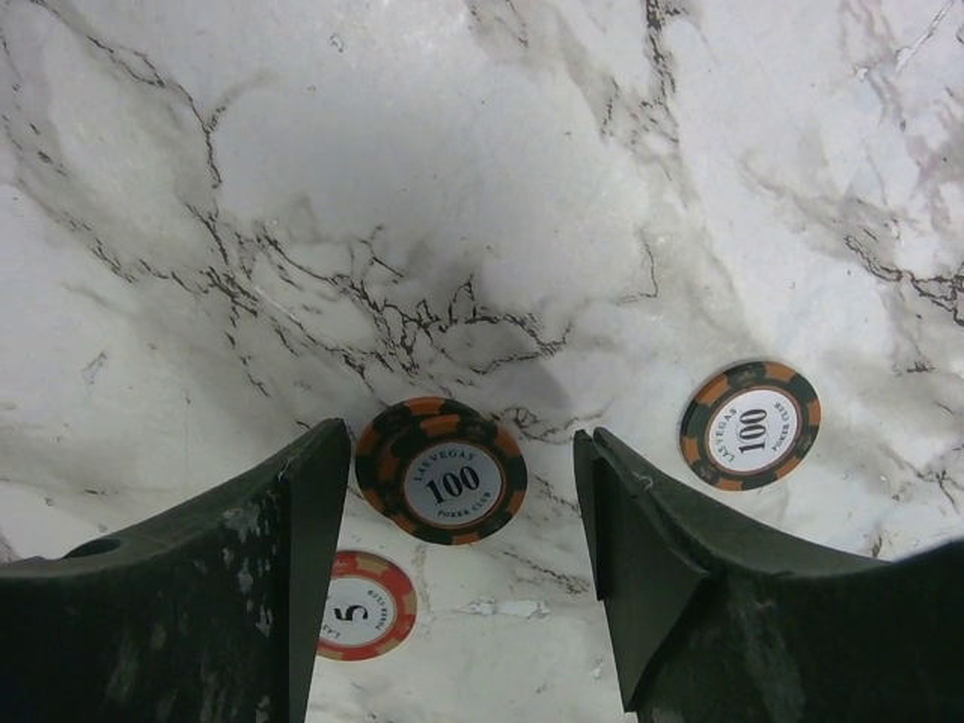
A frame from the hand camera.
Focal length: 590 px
the stray poker chip at column 750, row 422 lateral side = right
